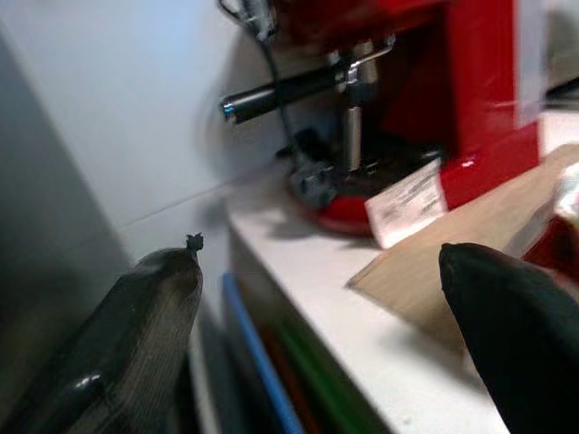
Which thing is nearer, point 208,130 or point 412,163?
point 412,163

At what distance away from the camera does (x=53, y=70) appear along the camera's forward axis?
1.322ft

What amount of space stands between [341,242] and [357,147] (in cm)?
9.8

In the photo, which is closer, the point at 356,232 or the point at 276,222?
the point at 356,232

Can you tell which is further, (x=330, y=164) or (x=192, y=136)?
(x=192, y=136)

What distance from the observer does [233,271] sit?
0.557m

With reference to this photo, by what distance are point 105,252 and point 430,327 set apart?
1.312ft

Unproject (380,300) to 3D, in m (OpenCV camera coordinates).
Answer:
(0.069, 0.064, 0.282)

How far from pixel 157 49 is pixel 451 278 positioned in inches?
17.59

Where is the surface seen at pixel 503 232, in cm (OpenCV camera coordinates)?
(18.4, 1.4, 31.6)

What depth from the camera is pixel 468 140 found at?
0.353 meters

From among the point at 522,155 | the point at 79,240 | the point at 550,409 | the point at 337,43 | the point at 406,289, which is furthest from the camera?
the point at 79,240

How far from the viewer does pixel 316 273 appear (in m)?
0.339

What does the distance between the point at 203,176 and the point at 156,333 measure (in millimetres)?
441

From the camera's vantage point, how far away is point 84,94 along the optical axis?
420 mm

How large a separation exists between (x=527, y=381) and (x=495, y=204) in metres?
0.337

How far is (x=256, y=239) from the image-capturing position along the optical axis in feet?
1.451

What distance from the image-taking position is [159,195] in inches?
18.96

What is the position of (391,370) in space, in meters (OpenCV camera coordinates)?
(0.062, 0.093, 0.223)

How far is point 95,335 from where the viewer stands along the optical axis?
6.1cm

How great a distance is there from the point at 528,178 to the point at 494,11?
0.569 ft

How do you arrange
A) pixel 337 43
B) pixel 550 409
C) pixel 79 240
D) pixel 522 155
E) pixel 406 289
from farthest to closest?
pixel 79 240 → pixel 522 155 → pixel 337 43 → pixel 406 289 → pixel 550 409

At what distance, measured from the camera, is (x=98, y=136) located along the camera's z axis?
1.429ft
